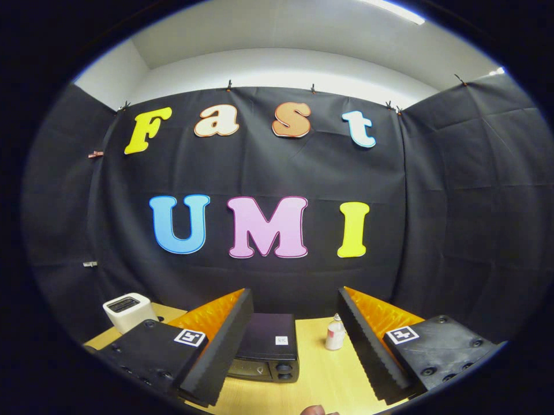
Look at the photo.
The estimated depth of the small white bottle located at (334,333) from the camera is forty-four centimetres.
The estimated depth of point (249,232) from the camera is eighty-eight centimetres.
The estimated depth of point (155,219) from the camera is eighty-six centimetres.
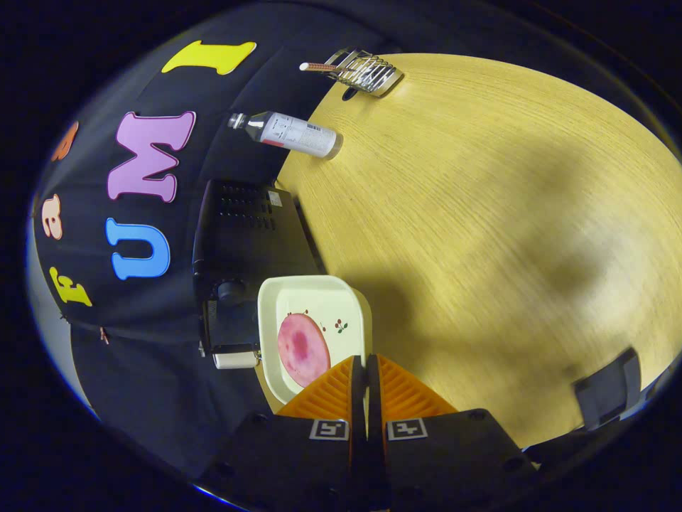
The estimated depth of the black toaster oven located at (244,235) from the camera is thirty-one centimetres.
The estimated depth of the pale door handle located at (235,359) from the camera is sixty-four centimetres.
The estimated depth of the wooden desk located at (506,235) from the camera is fifteen centimetres.
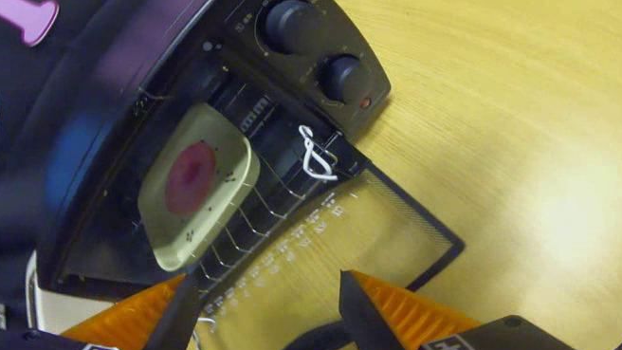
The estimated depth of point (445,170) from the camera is twenty-three centimetres.
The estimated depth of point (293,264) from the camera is twenty-eight centimetres.
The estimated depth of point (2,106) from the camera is forty-two centimetres.
